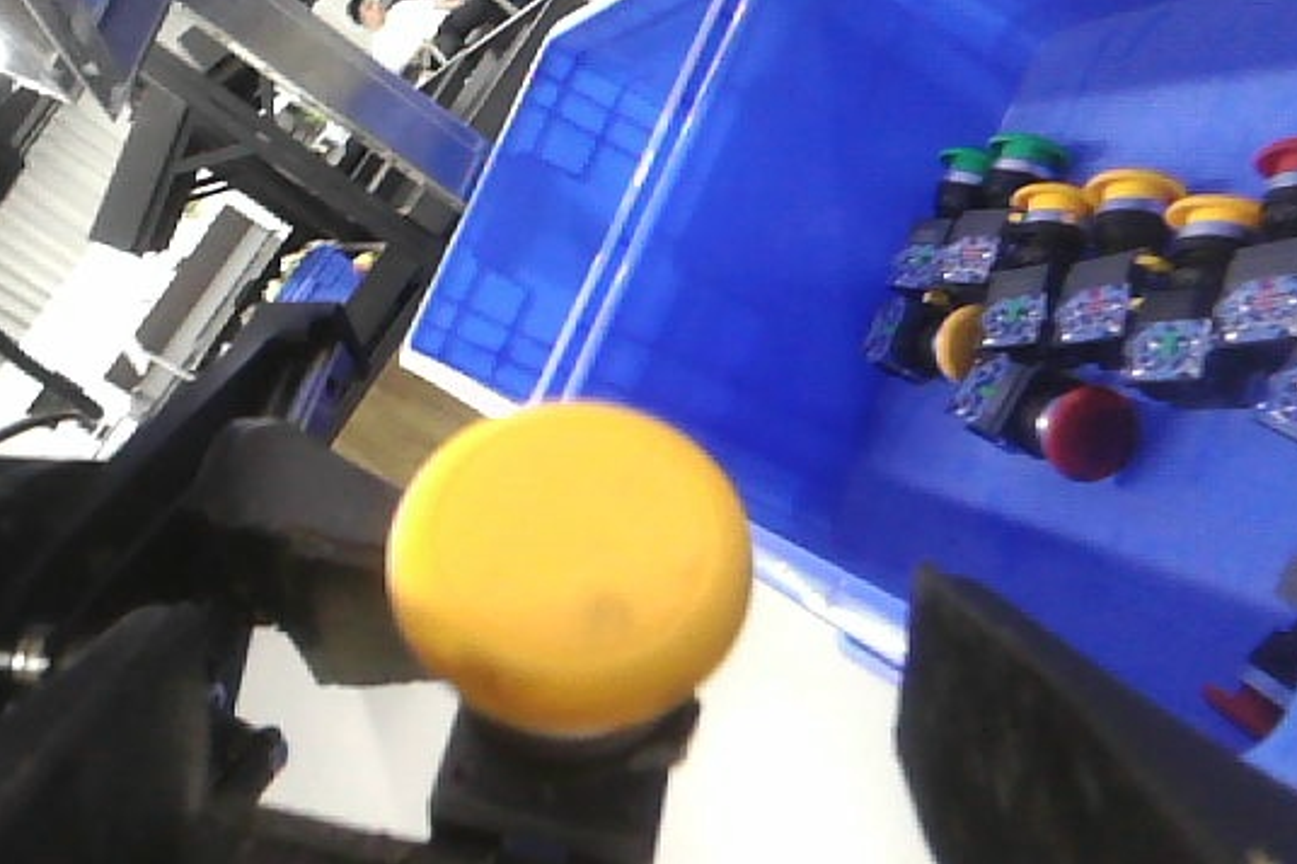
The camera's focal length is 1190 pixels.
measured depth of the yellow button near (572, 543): 0.122 metres.
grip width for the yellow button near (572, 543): 0.037 metres.
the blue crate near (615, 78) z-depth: 1.026 metres.
